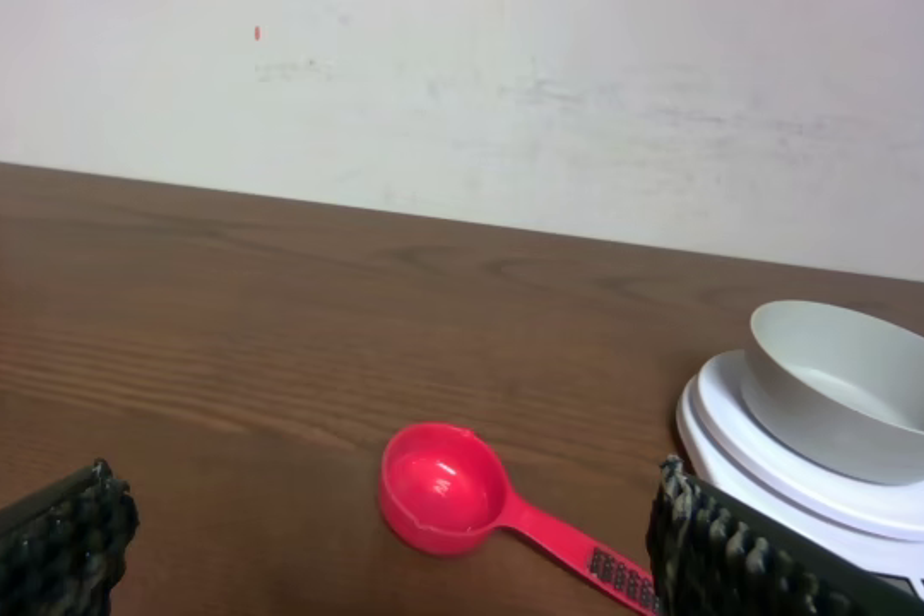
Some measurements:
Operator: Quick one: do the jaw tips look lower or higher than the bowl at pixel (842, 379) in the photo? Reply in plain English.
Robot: The jaw tips are lower in the photo.
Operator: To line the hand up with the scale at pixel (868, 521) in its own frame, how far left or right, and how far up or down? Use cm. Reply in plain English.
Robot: It's 23.2 centimeters right and 14.0 centimeters down.
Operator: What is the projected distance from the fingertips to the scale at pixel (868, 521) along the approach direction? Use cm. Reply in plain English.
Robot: Approximately 12.6 centimeters.
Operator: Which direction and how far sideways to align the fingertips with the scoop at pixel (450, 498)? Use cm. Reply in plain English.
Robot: Estimate: 2.9 centimeters right.
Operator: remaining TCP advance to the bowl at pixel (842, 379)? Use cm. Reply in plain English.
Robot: 22.4 centimeters along the approach axis.
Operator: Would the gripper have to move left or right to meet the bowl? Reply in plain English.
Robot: right
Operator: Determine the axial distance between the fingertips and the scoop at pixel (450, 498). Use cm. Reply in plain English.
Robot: 14.7 centimeters more.
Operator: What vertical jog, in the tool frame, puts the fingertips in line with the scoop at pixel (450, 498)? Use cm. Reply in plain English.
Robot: You'd move 14.6 centimeters down.
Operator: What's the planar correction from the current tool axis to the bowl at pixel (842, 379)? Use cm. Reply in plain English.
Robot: It's 28.3 centimeters right and 12.2 centimeters down in the gripper's frame.
